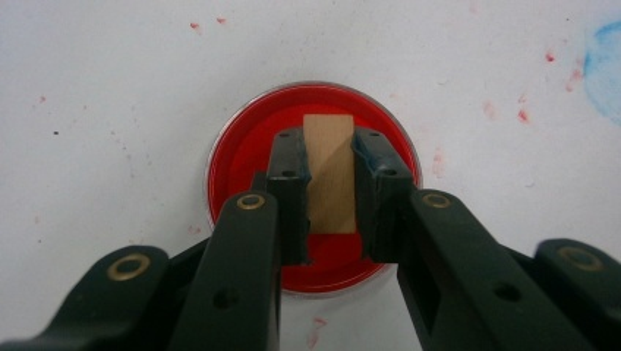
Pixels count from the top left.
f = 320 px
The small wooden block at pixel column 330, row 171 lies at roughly 0.103 metres from the camera.
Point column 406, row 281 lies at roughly 0.081 metres from the camera.
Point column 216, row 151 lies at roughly 0.117 metres from the camera.
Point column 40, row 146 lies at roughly 0.131 metres from the camera.
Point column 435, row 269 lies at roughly 0.065 metres from the camera.
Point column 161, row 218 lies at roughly 0.127 metres from the camera.
